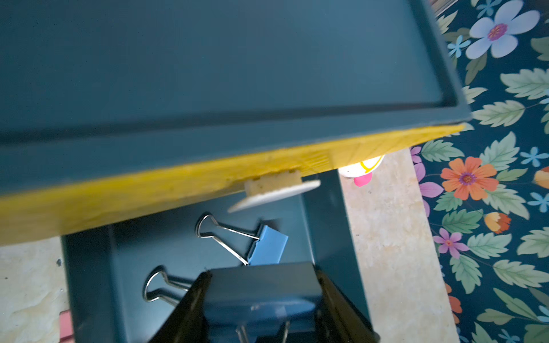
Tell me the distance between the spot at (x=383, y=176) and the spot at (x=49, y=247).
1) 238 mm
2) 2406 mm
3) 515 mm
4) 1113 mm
3
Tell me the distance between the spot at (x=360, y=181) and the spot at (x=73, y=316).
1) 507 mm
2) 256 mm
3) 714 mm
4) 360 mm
4
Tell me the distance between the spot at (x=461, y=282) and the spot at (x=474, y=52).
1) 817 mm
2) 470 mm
2
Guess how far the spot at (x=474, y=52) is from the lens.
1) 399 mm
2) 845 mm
1
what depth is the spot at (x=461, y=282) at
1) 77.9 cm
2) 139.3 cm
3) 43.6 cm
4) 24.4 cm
3
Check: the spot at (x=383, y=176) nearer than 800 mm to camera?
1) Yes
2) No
1
